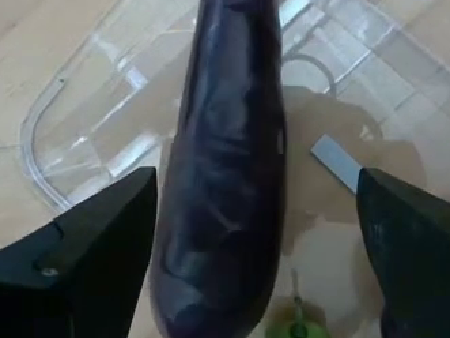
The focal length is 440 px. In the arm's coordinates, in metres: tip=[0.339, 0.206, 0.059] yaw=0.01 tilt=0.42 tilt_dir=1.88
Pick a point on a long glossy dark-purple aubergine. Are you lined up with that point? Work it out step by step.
Long glossy dark-purple aubergine: pixel (225, 119)
Where the gripper would land: (263, 182)
Gap right in the picture ≈ -0.011 m
Gap up in the picture ≈ 0.017 m
Picture right, in the arm's axes = (cos(yaw), sin(yaw)) = (cos(0.01), sin(0.01)) = (1.000, 0.010)
Picture up, in the arm's axes = (-sin(yaw), cos(yaw)) = (-0.010, 1.000)
Move = gap right × picture right + gap up × picture up = -0.011 × (1.000, 0.010) + 0.017 × (-0.010, 1.000) = (-0.011, 0.017) m
New position = tip + move = (0.339, 0.206) + (-0.011, 0.017) = (0.328, 0.223) m
Distance to move = √((-0.011)² + 0.017²) = 0.02025 m
Lined up (within 0.02 m)? 0.02025 ≥ 0.02, so no
